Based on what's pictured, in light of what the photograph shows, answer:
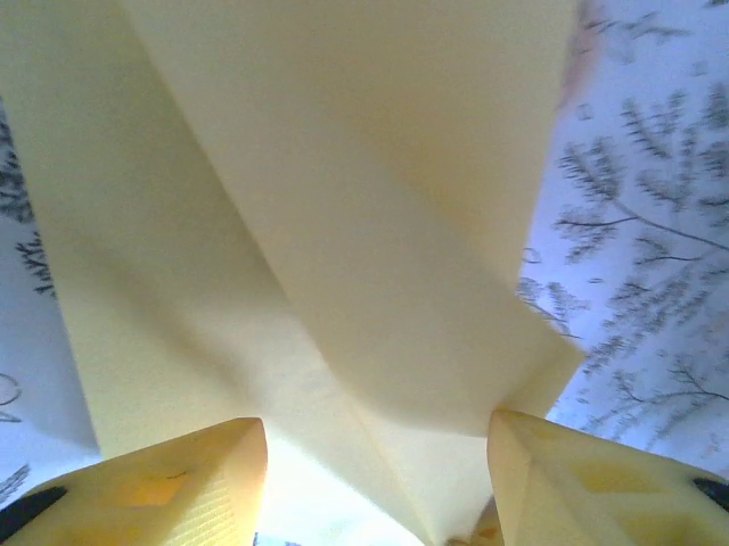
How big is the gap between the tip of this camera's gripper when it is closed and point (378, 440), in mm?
26

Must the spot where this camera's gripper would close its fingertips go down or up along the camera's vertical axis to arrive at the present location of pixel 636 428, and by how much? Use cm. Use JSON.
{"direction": "down", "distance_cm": 2.8}

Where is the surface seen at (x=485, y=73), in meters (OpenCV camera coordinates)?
(0.024, -0.041, 0.090)

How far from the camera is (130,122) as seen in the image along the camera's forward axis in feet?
0.23

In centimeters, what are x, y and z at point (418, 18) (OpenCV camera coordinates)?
(0.9, -4.7, 8.1)

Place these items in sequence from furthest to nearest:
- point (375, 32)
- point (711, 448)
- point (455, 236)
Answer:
point (711, 448) → point (455, 236) → point (375, 32)

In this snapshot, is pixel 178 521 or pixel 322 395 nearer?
pixel 178 521

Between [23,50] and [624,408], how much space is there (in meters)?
0.20

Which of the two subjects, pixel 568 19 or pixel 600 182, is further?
pixel 600 182

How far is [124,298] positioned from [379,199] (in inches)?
2.05

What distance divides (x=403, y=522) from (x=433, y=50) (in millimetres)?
133

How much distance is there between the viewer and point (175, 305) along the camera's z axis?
85mm

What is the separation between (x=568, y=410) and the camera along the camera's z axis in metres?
0.15

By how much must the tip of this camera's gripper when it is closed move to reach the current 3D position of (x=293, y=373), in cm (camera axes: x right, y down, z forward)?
(-1.9, -1.2, 0.7)

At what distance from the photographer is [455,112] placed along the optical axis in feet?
0.30

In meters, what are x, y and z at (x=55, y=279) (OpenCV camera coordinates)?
(-0.054, 0.001, 0.076)

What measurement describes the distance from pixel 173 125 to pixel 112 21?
16 mm

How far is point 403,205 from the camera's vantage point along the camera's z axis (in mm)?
93

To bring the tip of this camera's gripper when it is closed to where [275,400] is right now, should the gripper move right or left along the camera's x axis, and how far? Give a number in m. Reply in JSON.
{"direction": "left", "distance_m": 0.023}

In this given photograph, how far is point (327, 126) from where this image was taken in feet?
0.27

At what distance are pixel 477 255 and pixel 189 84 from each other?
69 millimetres

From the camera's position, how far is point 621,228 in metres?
0.13

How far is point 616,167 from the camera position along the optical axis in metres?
0.12

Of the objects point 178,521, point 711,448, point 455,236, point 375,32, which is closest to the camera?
point 178,521

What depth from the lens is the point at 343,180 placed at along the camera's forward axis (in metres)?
0.09

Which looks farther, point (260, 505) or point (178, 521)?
point (260, 505)
